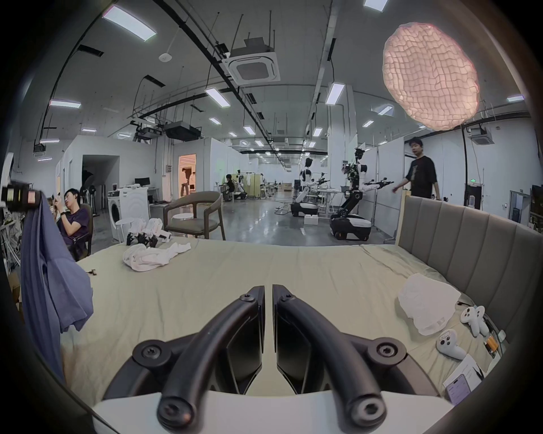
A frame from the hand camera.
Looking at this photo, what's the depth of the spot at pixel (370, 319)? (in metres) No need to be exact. Looks like 0.4 metres.
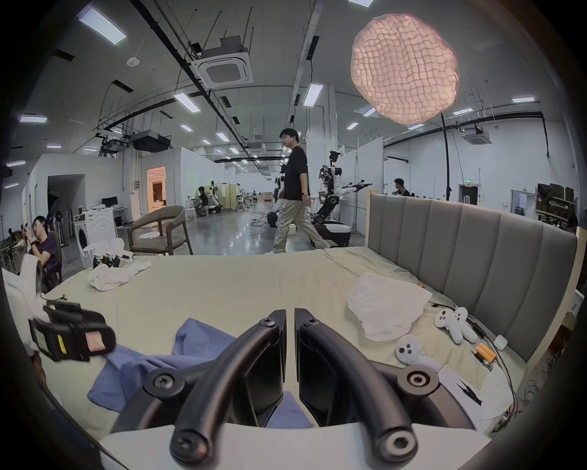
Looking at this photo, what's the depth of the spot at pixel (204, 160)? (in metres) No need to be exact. Looks like 6.7 metres.
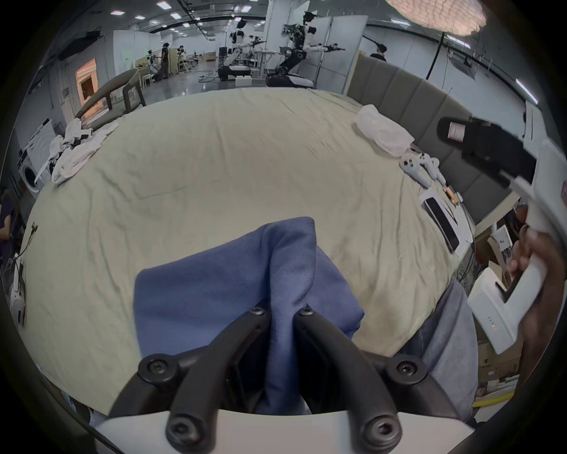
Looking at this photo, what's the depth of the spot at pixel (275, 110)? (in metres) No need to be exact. Looks like 0.5 metres.
